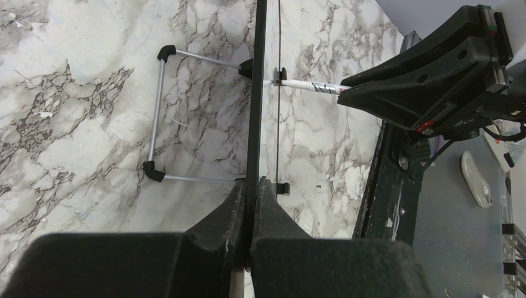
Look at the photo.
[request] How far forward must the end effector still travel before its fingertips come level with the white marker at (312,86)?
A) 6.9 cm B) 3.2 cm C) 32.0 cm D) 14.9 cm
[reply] D
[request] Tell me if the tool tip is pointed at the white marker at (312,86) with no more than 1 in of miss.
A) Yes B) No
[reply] B
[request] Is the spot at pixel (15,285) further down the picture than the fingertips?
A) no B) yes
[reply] B
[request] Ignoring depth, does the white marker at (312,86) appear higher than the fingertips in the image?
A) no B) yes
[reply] B
